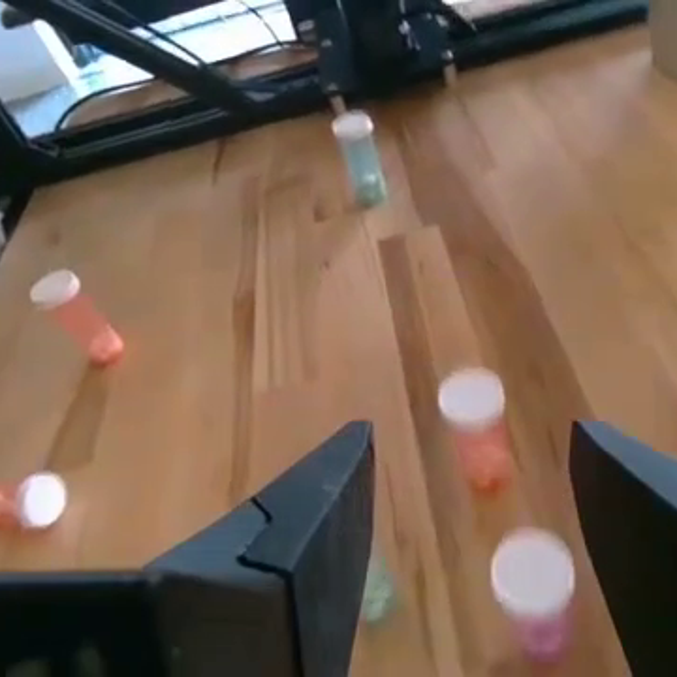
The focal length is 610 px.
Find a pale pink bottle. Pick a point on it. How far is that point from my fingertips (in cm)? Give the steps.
Where the fingertips would meet: pixel (484, 444), depth ~ 10.9 cm
Pale pink bottle: pixel (59, 298), depth ~ 34.8 cm
Ahead = object depth - fingertip depth = 34.8 - 10.9 = 23.9 cm
Right of the fingertips ~ -22.1 cm
Down from the fingertips ~ -4.3 cm
Total distance = sqrt(ahead**2 + right**2 + down**2) = sqrt(23.9**2 + (-22.1)**2 + (-4.3)**2) = 32.8 cm
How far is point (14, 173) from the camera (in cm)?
56.1
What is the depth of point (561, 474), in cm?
28.1
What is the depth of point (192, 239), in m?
0.470
